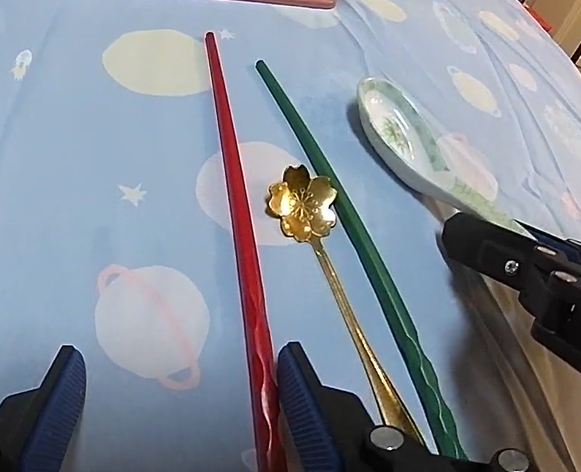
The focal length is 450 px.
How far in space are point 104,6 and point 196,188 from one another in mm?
131

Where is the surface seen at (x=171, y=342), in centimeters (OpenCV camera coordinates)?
(-3.4, 3.2, 12.7)

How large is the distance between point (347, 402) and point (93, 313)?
0.257 ft

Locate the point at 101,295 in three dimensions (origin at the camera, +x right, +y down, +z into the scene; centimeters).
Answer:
(-5.7, 1.8, 12.7)

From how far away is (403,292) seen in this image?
164 mm

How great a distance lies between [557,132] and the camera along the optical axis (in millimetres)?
282

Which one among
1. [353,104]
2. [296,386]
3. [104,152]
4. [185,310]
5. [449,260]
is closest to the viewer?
[296,386]

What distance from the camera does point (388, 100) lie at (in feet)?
0.691

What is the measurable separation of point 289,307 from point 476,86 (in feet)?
0.701

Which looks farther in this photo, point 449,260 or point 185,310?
point 449,260

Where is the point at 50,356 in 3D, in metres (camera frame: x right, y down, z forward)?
(-0.067, 0.036, 0.112)

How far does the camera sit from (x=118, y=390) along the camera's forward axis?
11.5 cm

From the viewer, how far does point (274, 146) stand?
18.2 centimetres

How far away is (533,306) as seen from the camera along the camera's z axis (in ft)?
0.418

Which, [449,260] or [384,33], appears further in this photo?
[384,33]

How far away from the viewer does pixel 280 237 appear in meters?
0.159

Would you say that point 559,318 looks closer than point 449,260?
Yes

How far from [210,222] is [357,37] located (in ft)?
0.547

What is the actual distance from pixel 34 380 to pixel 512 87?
0.337 metres

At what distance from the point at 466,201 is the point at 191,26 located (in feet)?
0.520

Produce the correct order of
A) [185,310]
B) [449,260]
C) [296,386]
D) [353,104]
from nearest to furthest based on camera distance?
[296,386] < [185,310] < [449,260] < [353,104]

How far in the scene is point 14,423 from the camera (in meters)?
0.073

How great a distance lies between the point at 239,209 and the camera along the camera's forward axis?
0.519 feet
